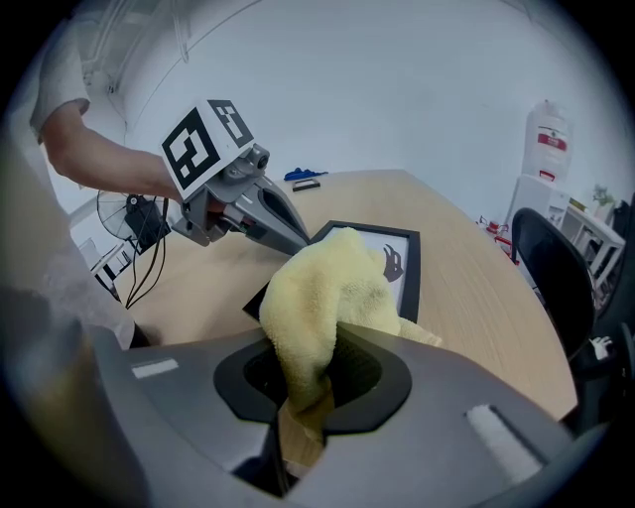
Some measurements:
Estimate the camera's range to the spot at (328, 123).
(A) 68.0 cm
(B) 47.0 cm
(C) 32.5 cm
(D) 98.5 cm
A
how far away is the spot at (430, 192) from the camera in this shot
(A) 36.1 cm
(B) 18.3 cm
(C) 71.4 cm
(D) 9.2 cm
A
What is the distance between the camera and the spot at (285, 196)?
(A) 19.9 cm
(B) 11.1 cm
A
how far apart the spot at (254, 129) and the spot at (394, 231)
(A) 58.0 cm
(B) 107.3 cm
B
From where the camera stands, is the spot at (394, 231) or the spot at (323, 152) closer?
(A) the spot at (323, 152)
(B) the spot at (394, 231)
B
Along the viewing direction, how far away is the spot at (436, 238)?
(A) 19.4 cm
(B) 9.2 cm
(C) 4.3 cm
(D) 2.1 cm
A
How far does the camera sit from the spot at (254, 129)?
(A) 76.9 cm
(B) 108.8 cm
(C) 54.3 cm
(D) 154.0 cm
A
